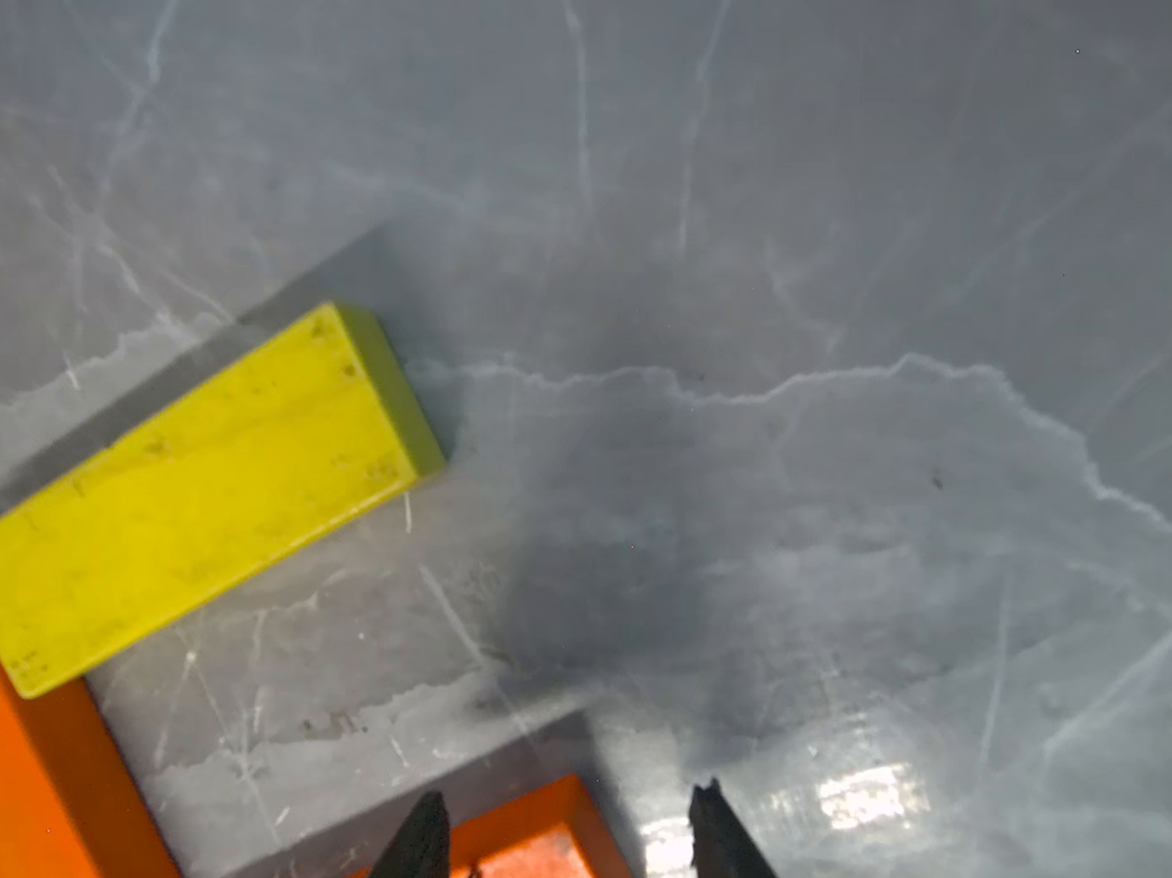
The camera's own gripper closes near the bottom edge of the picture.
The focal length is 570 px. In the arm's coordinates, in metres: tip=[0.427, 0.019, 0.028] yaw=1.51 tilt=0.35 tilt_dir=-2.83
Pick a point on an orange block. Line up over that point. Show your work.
Orange block: at (20, 770)
Going straight down, the gripper lands at: (581, 802)
Gap right in the image ≈ -0.109 m
Gap up in the image ≈ -0.002 m
Image right, in the arm's axes = (cos(yaw), sin(yaw)) = (cos(1.51), sin(1.51)) = (0.061, 0.998)
Image up, in the arm's axes = (-sin(yaw), cos(yaw)) = (-0.998, 0.061)
Move = gap right × image right + gap up × image up = -0.109 × (0.061, 0.998) + (-0.002) × (-0.998, 0.061) = (-0.005, -0.109) m
Target = tip + move = (0.427, 0.019) + (-0.005, -0.109) = (0.422, -0.090) m
Length of the move = √((-0.005)² + (-0.109)²) = 0.109 m
Lined up before the move (within 0.02 m)? 0.109 ≥ 0.02, so no
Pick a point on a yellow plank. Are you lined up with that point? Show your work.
Yellow plank: at (298, 440)
Going straight down, the gripper lands at: (581, 802)
Gap right in the image ≈ -0.046 m
Gap up in the image ≈ 0.059 m
Image right, in the arm's axes = (cos(yaw), sin(yaw)) = (cos(1.51), sin(1.51)) = (0.061, 0.998)
Image up, in the arm's axes = (-sin(yaw), cos(yaw)) = (-0.998, 0.061)
Move = gap right × image right + gap up × image up = -0.046 × (0.061, 0.998) + 0.059 × (-0.998, 0.061) = (-0.062, -0.042) m
Target = tip + move = (0.427, 0.019) + (-0.062, -0.042) = (0.365, -0.023) m
Length of the move = √((-0.062)² + (-0.042)²) = 0.075 m
Lined up (within 0.02 m)? 0.075 ≥ 0.02, so no
